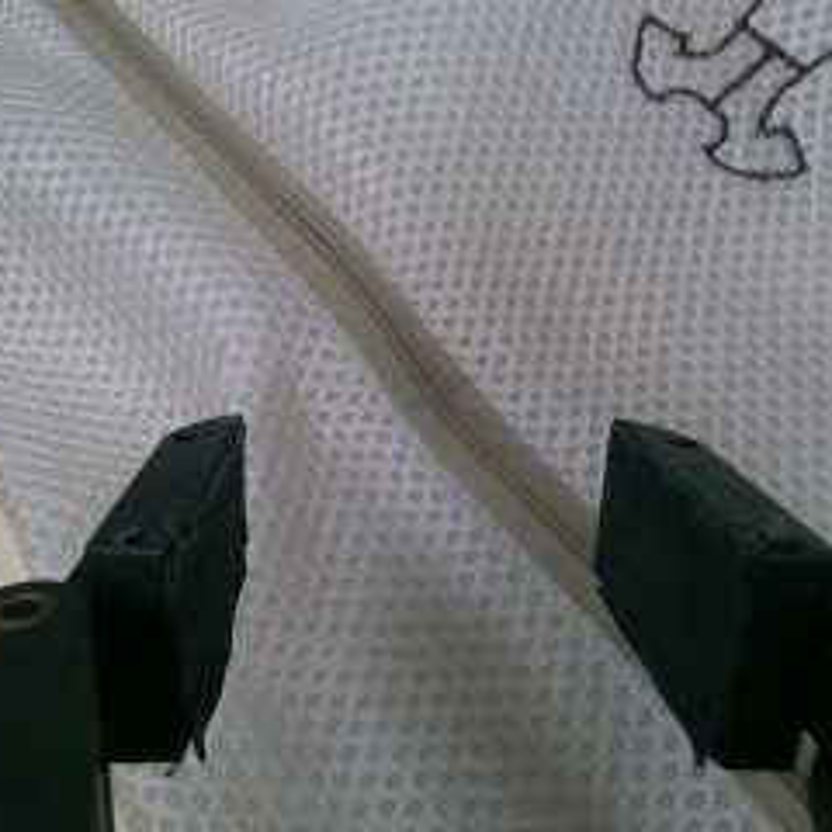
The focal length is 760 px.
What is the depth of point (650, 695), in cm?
11.1
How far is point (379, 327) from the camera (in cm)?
14.4
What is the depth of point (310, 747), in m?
0.10
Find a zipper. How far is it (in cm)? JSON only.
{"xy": [542, 511], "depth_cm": 13.1}
